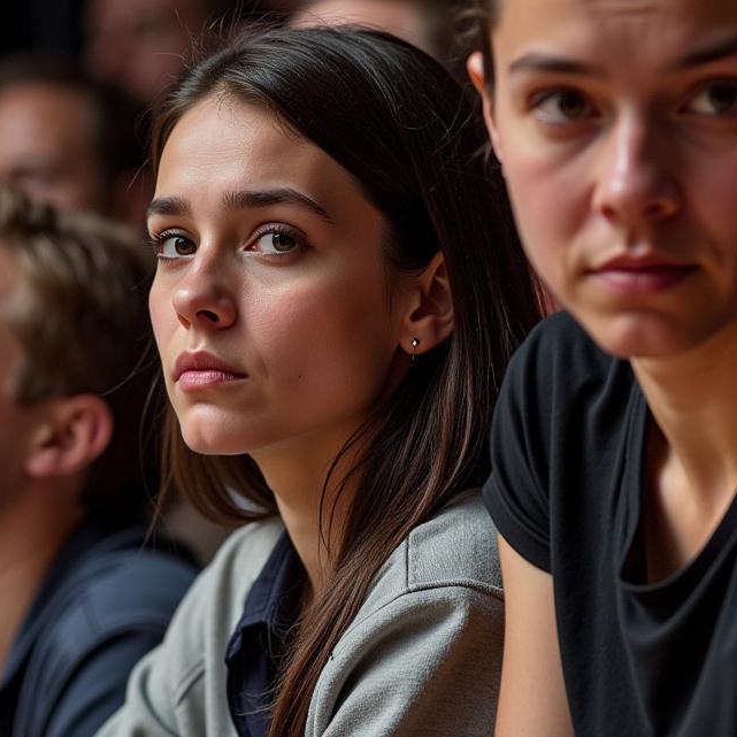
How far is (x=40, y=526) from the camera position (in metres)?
4.40

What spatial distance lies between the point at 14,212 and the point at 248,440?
166 cm

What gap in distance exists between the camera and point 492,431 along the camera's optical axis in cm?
274

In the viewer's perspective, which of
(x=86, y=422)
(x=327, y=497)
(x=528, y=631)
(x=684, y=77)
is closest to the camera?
(x=684, y=77)

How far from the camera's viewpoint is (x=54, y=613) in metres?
4.12

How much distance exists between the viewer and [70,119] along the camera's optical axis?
6452mm

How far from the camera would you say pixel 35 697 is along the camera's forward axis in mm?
3959

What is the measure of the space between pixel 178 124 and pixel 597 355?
0.79m

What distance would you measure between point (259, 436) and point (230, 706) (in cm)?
35

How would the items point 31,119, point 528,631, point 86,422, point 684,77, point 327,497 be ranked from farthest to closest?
point 31,119 > point 86,422 > point 327,497 > point 528,631 > point 684,77

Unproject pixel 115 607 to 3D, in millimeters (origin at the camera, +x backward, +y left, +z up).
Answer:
(-3927, 268, -254)

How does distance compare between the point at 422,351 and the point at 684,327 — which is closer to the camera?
the point at 684,327

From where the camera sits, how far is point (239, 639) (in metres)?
3.25

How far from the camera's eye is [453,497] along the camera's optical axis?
3121 millimetres

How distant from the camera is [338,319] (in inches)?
123

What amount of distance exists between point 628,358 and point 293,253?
2.44 ft

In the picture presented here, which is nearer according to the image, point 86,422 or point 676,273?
point 676,273

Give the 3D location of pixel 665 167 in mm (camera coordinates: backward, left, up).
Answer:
(-2119, -170, 115)

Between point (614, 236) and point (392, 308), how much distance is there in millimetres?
1077

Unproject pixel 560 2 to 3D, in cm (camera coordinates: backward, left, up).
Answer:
(-217, -11, 21)

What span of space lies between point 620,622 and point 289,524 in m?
0.93

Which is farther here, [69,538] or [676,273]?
[69,538]

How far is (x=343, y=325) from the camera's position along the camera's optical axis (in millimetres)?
3119
